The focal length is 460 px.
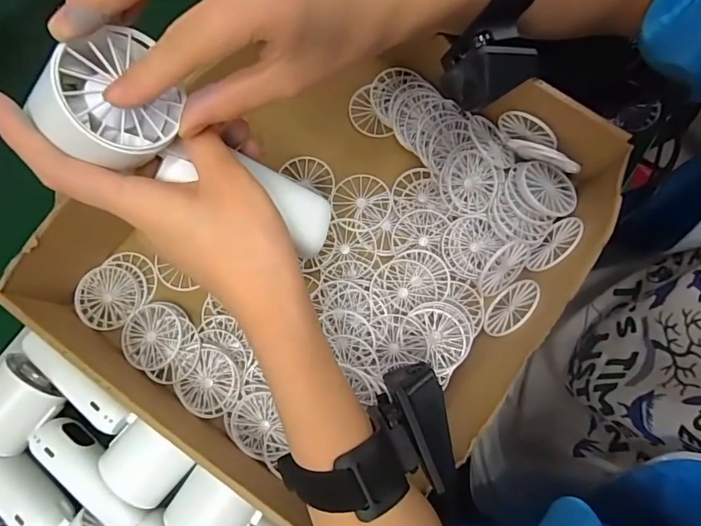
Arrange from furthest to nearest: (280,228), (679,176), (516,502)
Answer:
(516,502), (679,176), (280,228)

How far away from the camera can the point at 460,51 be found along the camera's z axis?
0.933 ft

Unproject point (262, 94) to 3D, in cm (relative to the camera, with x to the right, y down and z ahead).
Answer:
(-4.0, -7.5, 20.9)

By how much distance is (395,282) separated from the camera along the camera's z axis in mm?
359

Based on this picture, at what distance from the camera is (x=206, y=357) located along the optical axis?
1.141 ft

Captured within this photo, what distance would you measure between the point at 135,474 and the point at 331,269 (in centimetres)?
20.7

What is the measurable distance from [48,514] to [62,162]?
262mm

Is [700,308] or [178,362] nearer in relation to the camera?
[700,308]

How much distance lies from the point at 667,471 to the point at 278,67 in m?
0.27

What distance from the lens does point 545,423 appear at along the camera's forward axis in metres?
0.36

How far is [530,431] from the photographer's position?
0.38 m

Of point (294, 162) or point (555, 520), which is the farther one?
point (294, 162)

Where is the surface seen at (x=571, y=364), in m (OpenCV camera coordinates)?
(0.166, 0.076, 0.345)

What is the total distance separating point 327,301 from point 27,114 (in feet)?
0.73

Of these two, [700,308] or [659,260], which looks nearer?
[700,308]

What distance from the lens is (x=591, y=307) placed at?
36.3 cm

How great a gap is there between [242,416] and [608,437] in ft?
0.85

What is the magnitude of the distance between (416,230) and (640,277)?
0.543 feet

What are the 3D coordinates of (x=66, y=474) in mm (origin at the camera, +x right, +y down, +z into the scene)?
(-199, 148, 313)

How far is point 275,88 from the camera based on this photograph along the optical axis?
0.683ft

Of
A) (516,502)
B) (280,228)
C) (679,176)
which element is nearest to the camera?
(280,228)

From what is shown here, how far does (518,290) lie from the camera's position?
357mm

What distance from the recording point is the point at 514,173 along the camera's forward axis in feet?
1.26
